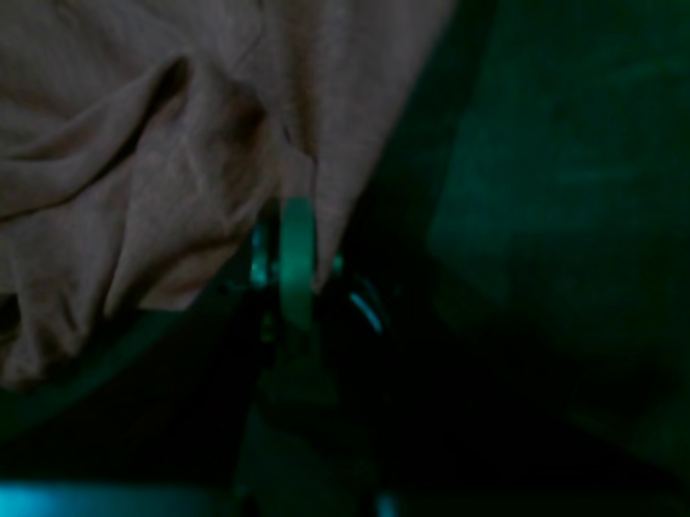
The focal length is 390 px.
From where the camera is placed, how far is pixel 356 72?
0.108 m

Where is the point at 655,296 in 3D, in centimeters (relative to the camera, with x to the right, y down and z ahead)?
(8.0, 1.0, 10.9)

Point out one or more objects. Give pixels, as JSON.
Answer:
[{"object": "T-shirt", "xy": [62, 180]}]

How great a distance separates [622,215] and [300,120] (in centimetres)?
8.9

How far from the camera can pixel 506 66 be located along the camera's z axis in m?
0.107

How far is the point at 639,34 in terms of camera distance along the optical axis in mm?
98

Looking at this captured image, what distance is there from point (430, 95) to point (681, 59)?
0.182 ft

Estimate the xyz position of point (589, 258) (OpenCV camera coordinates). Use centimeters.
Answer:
(6.4, 0.0, 11.1)

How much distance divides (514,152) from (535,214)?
1.8cm

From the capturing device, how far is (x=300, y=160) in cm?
11.7

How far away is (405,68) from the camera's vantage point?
106mm

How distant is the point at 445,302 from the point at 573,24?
0.258 feet

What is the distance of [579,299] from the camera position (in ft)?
0.374

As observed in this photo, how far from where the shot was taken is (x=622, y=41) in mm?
99

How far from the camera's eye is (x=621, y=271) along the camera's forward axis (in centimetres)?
11.0
